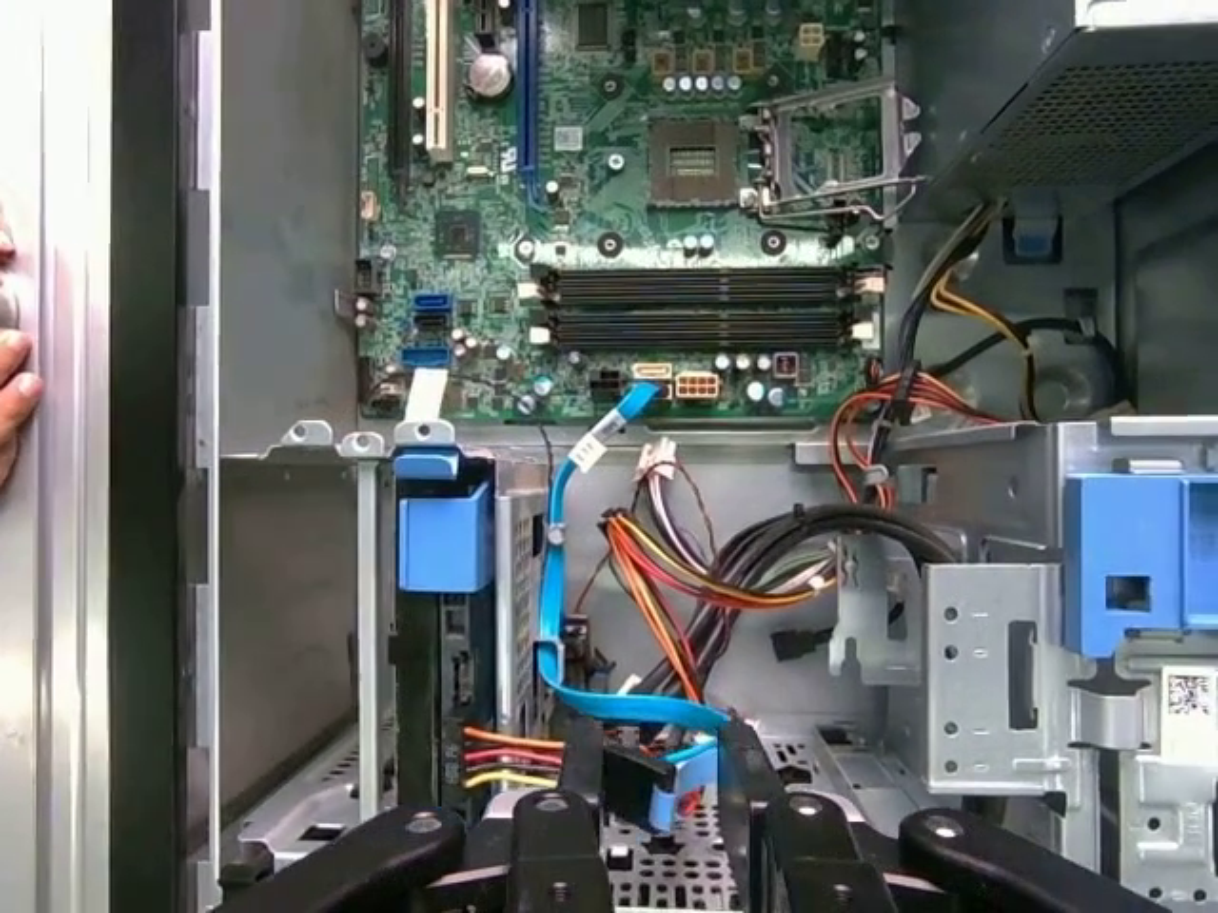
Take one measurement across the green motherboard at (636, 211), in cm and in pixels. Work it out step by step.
Actual size: about 23.3 cm
Edge pixels: (360, 211), (876, 211)
Size in pixels = 876 - 360 = 516 px
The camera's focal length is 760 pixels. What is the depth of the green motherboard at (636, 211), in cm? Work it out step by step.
Depth = focal length * actual size / size in pixels = 760 * 23.3 / 516 = 34.3 cm
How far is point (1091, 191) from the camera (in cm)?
31.2
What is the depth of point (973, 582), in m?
0.195
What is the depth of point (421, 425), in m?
0.210
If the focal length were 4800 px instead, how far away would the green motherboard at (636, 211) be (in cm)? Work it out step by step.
Depth = focal length * actual size / size in pixels = 4800 * 23.3 / 516 = 216.7 cm
